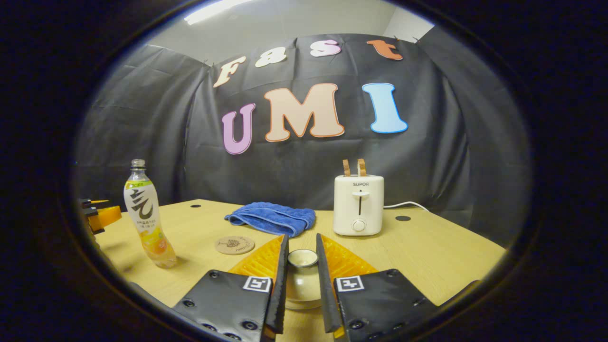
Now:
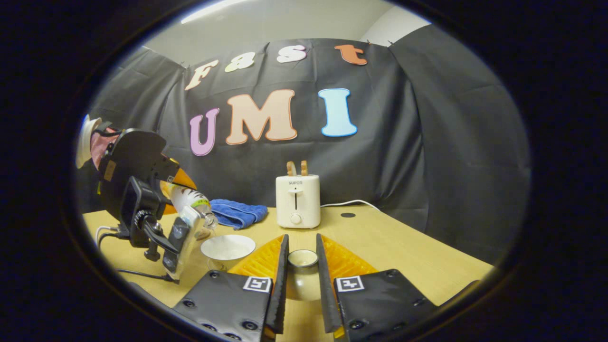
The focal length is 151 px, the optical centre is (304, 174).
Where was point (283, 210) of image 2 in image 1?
[343, 216]
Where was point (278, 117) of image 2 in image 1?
[322, 112]
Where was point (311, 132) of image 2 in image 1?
[359, 128]
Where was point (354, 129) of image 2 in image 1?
[404, 125]
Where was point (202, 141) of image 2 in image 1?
[237, 139]
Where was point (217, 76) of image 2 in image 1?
[248, 72]
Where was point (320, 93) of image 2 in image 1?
[364, 87]
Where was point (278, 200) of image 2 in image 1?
[336, 204]
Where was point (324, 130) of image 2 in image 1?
[373, 126]
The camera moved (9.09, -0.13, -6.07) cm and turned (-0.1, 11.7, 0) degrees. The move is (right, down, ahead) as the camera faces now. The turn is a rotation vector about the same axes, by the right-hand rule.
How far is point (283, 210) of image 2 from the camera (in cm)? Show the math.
Match in image 1: (343, 216)
Lens distortion: too large to triangulate
Depth ≈ 45.4 cm
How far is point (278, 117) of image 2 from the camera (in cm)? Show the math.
Match in image 1: (322, 112)
Lens distortion: too large to triangulate
Depth ≈ 74.3 cm
